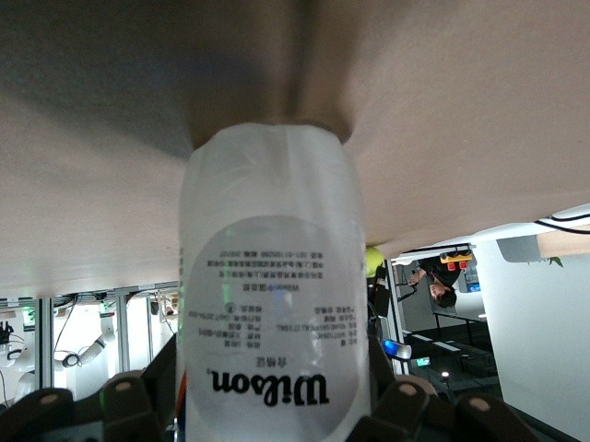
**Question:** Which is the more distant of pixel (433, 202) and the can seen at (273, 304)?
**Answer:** pixel (433, 202)

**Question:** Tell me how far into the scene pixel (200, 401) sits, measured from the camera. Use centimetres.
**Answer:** 10.3

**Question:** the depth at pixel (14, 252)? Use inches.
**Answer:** 11.5

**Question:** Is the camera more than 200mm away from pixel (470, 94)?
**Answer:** No.

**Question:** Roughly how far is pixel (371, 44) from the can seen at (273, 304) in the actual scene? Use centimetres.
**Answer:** 7.3

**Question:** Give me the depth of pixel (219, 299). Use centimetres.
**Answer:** 10.6

